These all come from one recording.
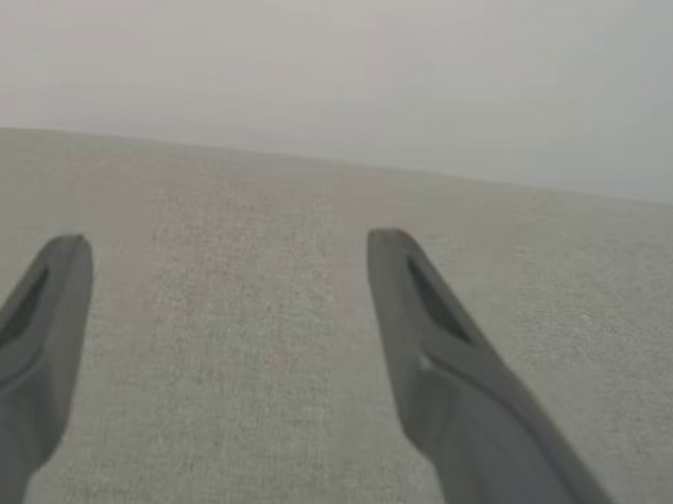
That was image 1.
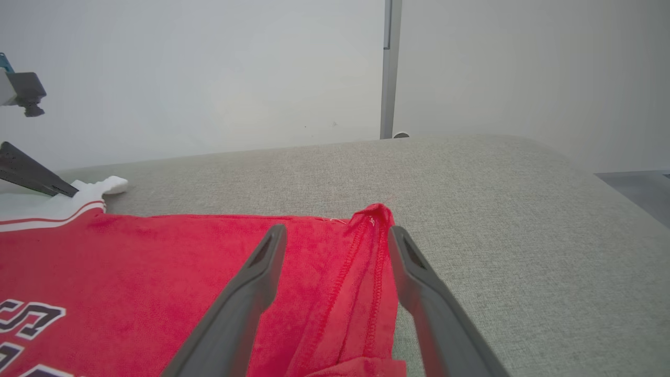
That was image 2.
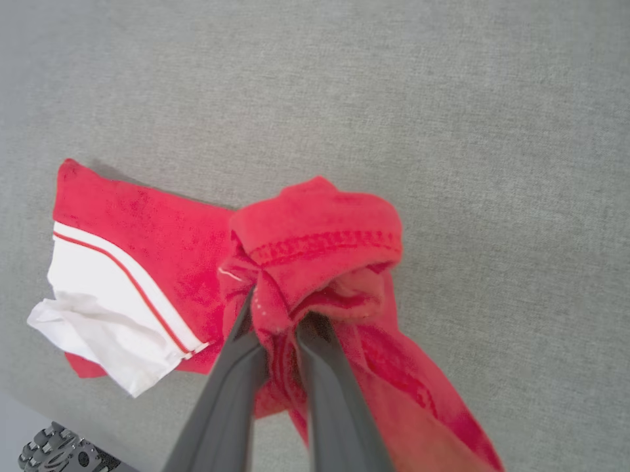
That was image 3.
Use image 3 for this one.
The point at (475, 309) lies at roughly 20.5 cm from the camera.
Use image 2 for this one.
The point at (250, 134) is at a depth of 57.7 cm.
